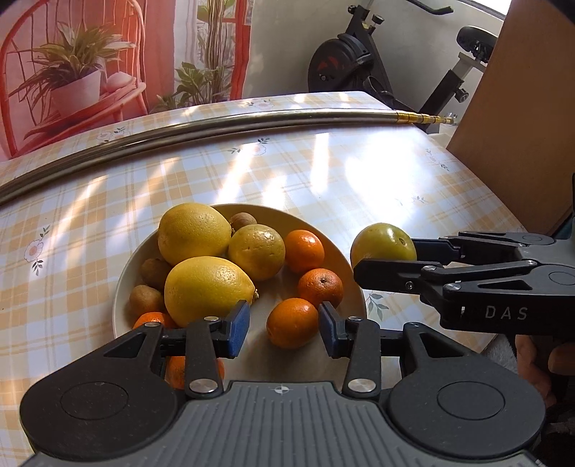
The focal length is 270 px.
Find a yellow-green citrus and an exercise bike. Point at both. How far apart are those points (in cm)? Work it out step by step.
Yellow-green citrus: pixel (257, 252), depth ≈ 19.8 cm
Exercise bike: pixel (363, 61), depth ≈ 94.3 cm
Gap across the image ≈ 88.5 cm
Depth gap = 94.3 - 19.8 = 74.5 cm
Total distance = sqrt(gap across the image^2 + depth gap^2) = sqrt(88.5^2 + 74.5^2) = 115.7 cm
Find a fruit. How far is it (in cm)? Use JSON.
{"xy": [383, 244], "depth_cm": 15.8}
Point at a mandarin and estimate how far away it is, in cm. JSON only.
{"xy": [291, 323], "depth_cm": 15.7}
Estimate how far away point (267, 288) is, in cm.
22.6
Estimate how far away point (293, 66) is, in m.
1.325
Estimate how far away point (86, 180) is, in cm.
28.2
